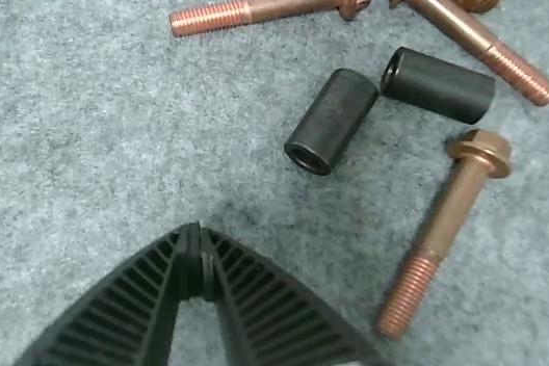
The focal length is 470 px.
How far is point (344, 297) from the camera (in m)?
0.154
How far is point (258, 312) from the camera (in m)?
0.096
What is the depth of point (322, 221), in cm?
16.1
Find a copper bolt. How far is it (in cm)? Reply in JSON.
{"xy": [481, 153], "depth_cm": 15.4}
